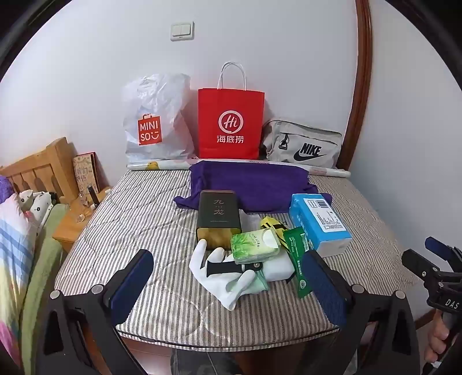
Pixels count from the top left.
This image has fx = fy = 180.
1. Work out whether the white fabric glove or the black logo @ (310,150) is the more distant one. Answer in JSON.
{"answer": "black logo"}
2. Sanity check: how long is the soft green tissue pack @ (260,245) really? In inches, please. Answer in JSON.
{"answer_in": 3.0}
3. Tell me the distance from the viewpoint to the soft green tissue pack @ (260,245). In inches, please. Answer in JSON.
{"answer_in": 10.8}
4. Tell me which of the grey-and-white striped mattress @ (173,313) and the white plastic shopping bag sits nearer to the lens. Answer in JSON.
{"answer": "grey-and-white striped mattress"}
